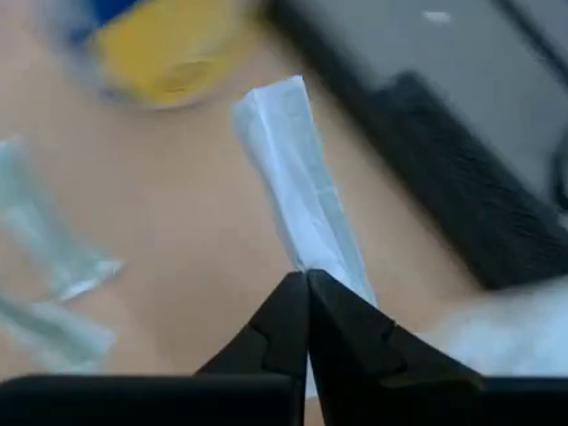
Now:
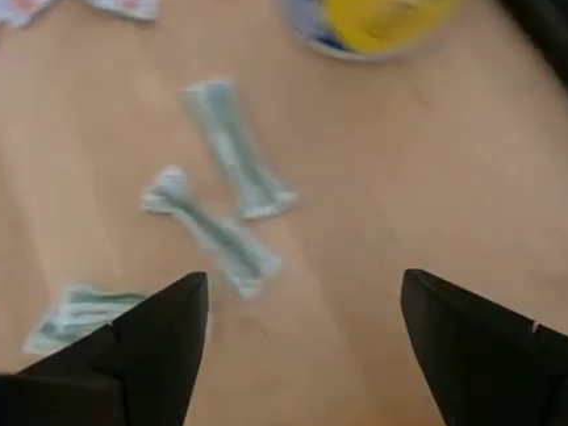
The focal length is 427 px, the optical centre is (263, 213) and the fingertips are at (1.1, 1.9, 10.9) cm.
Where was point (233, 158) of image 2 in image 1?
[34, 232]
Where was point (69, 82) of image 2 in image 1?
out of view
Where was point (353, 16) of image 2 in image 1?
[140, 75]
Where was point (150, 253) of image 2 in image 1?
out of view
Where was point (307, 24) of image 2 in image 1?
[94, 77]
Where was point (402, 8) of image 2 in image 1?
[191, 66]
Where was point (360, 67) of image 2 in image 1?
[162, 114]
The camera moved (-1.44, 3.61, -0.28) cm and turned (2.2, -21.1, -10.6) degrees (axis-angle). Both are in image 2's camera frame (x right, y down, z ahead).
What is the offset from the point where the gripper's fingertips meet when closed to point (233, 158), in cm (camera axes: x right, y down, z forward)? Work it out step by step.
In image 1: (34, 232)
Lens distortion: small
Without the rotation = (34, 232) rotated by (-2.2, 21.1, 10.6) degrees = (208, 221)
Shift in y = 221 - 158 = 63 px
Pixels from centre = 221 - 213 = 8 px
Depth = (focal length * move down - pixels from centre * move ahead) / shift = (427 * 3.61 - 8 * (-0.28)) / 63 = (1541.47 - (-2.24)) / 63 = 1543.71 / 63 = 24.5 cm
Right of the camera = (x - centre x) * depth / focal length = (233 - 263) * 24.5 / 427 = -1.7 cm
Down from the camera = (y - centre y) * depth / focal length = (158 - 213) * 24.5 / 427 = -3.2 cm
Offset = (right, down, depth) - fingertips = (-1.7, -3.2, 24.5) - (1.1, 1.9, 10.9) = (-2.8, -5.1, 13.6) cm
If I closed now, would that point be between the fingertips? no
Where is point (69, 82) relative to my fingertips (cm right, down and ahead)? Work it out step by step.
In image 1: out of view, so can't triangulate
Depth ≈ 27.4 cm
Right of the camera ≈ -12.6 cm
Down from the camera ≈ -8.5 cm
Offset = (right, down, depth) - fingertips = (-12.6, -8.5, 27.4) - (1.1, 1.9, 10.9) = (-13.7, -10.4, 16.5) cm
If I closed now, would that point be between the fingertips? no
